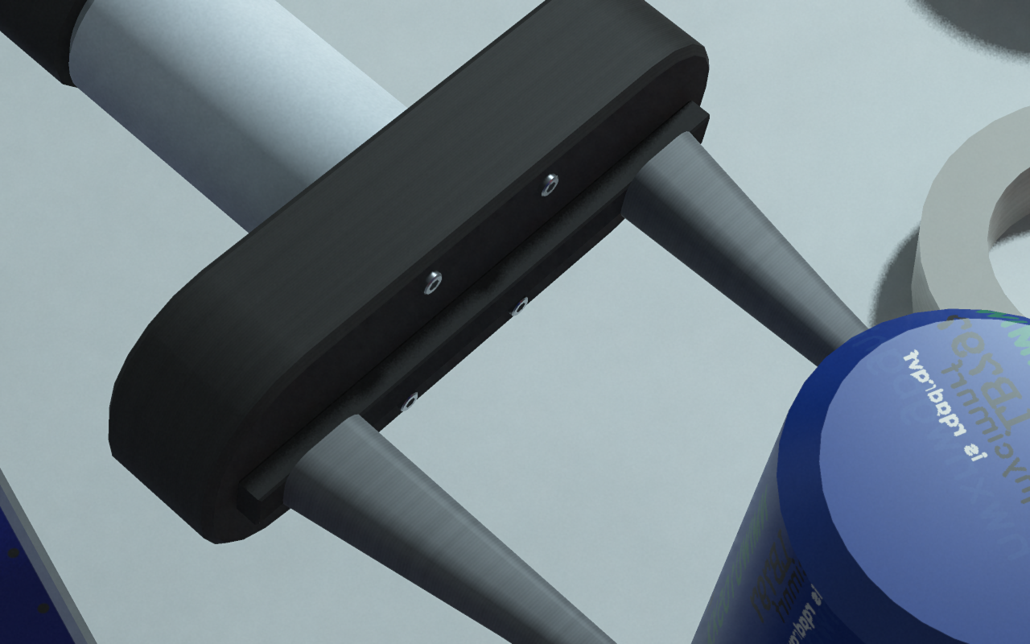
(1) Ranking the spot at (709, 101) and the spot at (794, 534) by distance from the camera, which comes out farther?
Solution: The spot at (709, 101)
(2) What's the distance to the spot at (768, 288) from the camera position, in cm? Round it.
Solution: Approximately 56 cm
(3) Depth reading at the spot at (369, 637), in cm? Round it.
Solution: Approximately 73 cm
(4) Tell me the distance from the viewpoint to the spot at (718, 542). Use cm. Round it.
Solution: Approximately 74 cm
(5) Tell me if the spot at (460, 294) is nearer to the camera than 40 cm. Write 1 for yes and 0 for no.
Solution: 0
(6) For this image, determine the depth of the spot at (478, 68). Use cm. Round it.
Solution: Approximately 55 cm
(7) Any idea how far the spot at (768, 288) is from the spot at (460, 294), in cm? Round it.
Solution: Approximately 6 cm
